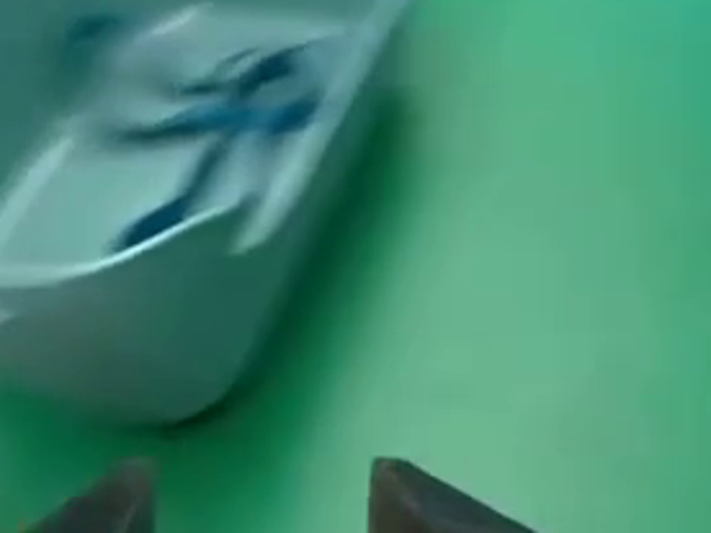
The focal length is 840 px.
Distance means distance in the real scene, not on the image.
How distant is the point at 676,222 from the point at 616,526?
0.435 ft

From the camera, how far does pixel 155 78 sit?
0.427m

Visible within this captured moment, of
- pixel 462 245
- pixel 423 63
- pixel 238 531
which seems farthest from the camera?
pixel 423 63

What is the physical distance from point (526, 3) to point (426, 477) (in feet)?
1.289

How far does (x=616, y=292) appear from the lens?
13.29 inches

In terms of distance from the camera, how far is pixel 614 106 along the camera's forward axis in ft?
1.317

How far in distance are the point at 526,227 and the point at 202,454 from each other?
16.1 centimetres

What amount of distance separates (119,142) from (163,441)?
167mm

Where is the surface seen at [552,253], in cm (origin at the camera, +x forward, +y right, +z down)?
(35.1, 7.5, -0.4)

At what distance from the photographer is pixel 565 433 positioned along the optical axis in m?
0.301

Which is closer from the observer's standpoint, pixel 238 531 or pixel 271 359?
pixel 238 531

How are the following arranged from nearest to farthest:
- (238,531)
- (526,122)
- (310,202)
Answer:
(238,531)
(310,202)
(526,122)

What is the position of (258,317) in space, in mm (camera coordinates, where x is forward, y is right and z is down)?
(300, -35, 19)

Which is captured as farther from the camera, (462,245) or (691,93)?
(691,93)

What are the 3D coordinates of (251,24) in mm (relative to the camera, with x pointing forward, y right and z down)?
(446, -56, -126)

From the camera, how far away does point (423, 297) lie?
34.0cm

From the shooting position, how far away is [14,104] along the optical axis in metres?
0.384

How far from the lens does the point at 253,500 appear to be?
0.943ft

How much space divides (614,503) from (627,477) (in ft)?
0.035

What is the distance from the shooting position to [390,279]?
13.66 inches

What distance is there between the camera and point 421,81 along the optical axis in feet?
1.383

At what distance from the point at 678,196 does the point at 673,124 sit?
42 mm
